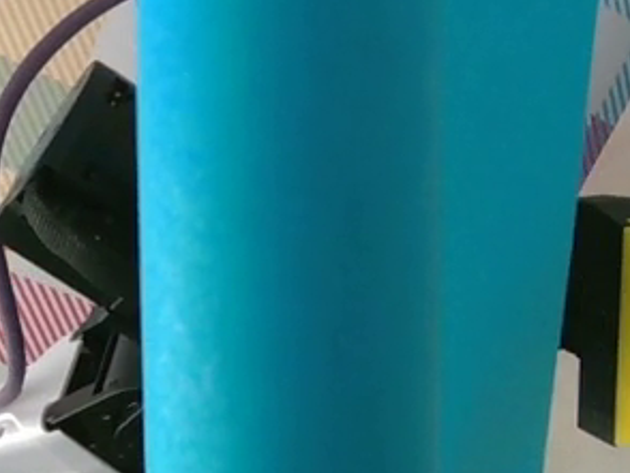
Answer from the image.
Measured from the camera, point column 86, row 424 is 12.8 inches away.
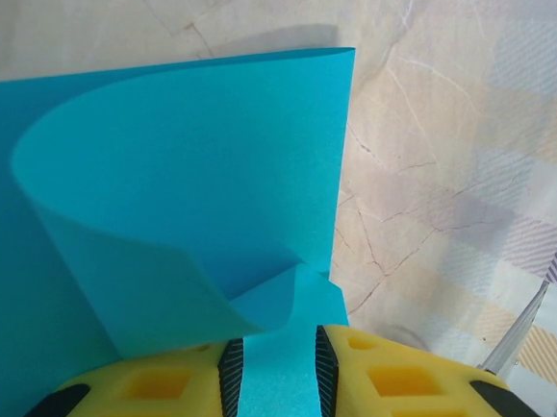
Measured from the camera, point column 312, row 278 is 4.2 inches away.
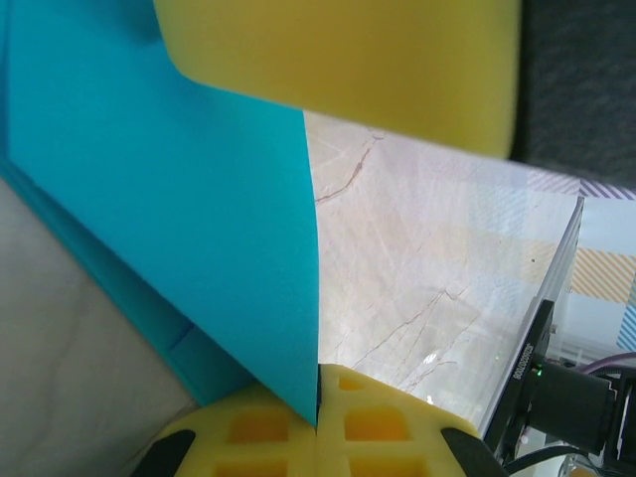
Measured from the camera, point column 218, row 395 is 2.8 inches away.
